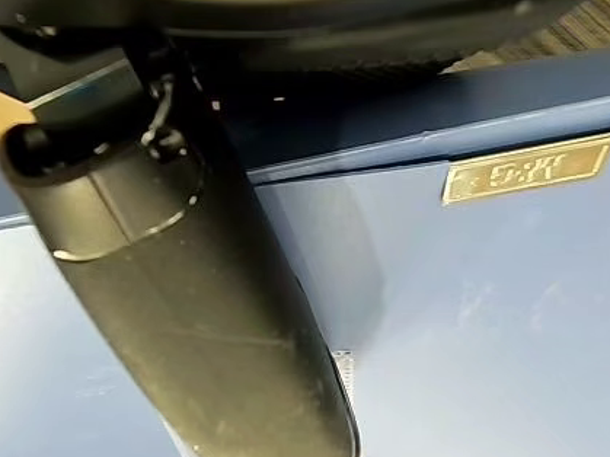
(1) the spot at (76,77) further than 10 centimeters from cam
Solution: no
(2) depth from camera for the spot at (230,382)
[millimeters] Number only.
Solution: 64
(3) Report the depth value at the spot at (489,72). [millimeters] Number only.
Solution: 84
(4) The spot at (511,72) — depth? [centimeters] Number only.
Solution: 8
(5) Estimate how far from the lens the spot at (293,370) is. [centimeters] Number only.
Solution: 7
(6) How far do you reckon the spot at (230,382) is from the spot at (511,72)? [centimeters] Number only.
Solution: 7
